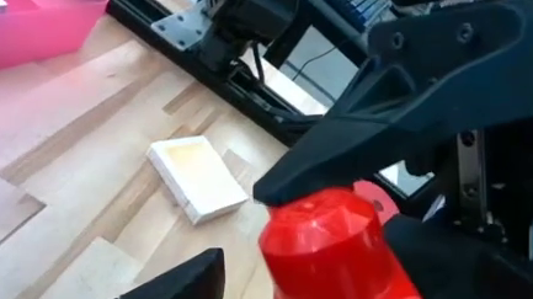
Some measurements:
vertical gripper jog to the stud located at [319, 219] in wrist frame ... up by 2.3 cm
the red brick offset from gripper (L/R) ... left by 0.5 cm
